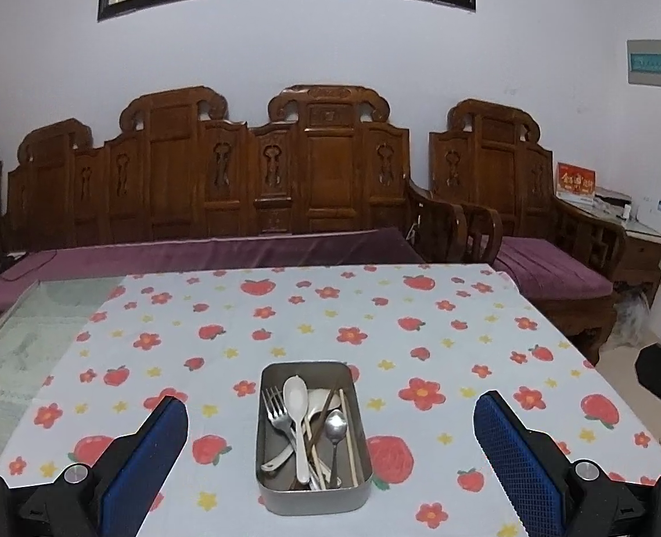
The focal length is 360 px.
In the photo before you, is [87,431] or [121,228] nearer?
[87,431]

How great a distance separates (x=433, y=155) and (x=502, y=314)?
3.365ft

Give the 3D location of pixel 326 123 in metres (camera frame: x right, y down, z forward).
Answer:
(-0.016, -0.628, 1.455)

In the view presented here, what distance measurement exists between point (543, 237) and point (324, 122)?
1.22m

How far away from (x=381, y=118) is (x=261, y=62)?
1.923 feet

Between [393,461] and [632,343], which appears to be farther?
[632,343]

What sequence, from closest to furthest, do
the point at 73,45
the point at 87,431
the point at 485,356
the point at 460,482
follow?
the point at 460,482
the point at 87,431
the point at 485,356
the point at 73,45

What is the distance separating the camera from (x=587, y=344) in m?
1.20

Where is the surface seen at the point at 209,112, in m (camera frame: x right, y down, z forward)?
(-0.527, -0.692, 1.404)

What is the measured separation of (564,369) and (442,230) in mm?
682

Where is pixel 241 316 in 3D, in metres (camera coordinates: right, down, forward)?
(-0.178, 0.094, 0.694)

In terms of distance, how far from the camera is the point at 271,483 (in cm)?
35.1

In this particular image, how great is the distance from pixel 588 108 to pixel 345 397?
2067mm

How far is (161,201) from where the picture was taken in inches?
56.84

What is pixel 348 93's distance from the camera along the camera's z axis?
1422 millimetres

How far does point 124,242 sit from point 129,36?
100.6 cm

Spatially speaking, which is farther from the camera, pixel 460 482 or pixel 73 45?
pixel 73 45

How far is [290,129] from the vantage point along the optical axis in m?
1.45

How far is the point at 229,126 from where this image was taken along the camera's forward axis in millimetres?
1422

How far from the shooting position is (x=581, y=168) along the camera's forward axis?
153.5 cm

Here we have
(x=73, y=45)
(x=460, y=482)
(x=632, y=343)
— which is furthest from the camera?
(x=632, y=343)

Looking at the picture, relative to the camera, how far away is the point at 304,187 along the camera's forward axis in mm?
1494

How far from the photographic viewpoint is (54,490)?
0.05m
